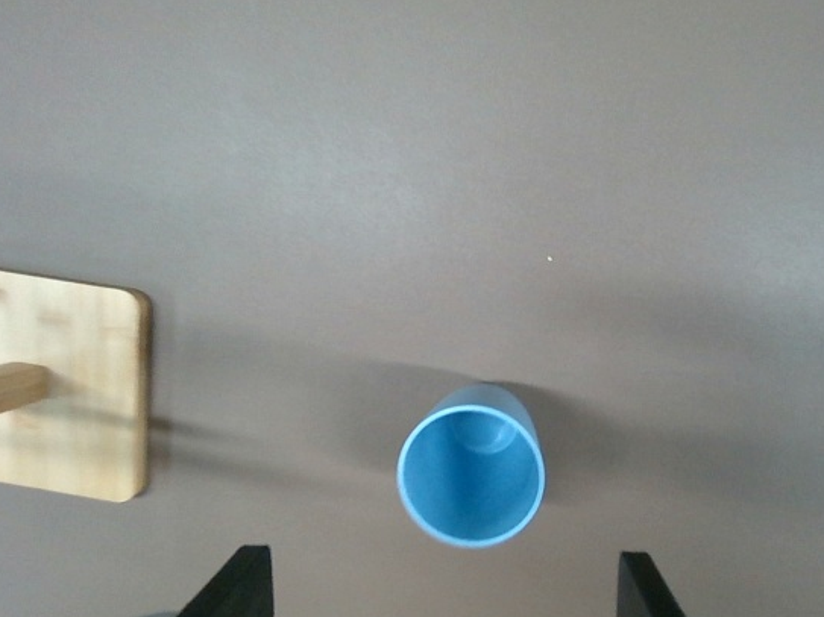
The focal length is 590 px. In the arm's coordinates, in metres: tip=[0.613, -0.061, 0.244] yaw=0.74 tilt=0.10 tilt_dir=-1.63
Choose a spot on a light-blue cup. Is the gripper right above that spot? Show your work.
Light-blue cup: pixel (469, 464)
Going straight down, the gripper lands at: (493, 395)
Error right in the image ~ -0.015 m
Error up in the image ~ -0.043 m
Image right, in the arm's axes = (cos(yaw), sin(yaw)) = (cos(0.74), sin(0.74)) = (0.738, 0.674)
Image up, in the arm's axes = (-sin(yaw), cos(yaw)) = (-0.674, 0.738)
Move = error right * image right + error up * image up = -0.015 * (0.738, 0.674) + (-0.043) * (-0.674, 0.738) = (0.018, -0.042) m
Goal = tip + move = (0.613, -0.061) + (0.018, -0.042) = (0.631, -0.103) m
Distance to move = sqrt(0.018**2 + (-0.042)**2) = 0.046 m
Lined up (within 0.02 m)? 0.046 >= 0.02, so no
